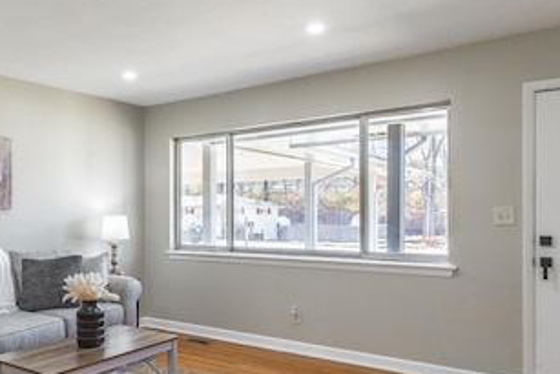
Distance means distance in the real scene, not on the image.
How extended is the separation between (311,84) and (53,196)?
2.44 meters

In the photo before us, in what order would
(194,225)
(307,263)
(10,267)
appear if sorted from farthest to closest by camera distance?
(194,225) > (307,263) > (10,267)

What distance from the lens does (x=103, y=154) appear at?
5.01 meters

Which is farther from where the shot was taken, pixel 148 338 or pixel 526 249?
pixel 526 249

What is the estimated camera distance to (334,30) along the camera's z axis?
3.51m

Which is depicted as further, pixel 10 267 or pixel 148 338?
pixel 10 267

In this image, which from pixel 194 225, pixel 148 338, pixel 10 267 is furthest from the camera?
pixel 194 225

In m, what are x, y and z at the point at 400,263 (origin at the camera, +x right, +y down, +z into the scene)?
(0.86, 0.58, 4.17)

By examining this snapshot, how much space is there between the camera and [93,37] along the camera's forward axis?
3.34 metres

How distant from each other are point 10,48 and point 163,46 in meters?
1.06

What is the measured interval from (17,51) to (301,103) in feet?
7.54

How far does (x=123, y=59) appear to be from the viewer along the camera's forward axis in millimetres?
3839

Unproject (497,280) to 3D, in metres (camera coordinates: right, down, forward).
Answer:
(1.40, 0.63, 3.84)

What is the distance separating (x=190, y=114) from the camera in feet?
17.2

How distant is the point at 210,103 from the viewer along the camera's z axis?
16.8 feet

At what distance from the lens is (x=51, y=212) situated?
14.7 feet

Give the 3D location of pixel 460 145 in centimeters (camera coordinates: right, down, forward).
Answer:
(120, -28, 400)

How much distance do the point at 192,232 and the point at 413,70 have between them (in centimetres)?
254

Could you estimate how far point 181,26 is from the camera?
3264 mm

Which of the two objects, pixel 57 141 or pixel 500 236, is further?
pixel 57 141

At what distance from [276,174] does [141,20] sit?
2152 millimetres

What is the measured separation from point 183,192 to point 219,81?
1.31m

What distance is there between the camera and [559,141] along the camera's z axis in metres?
3.71
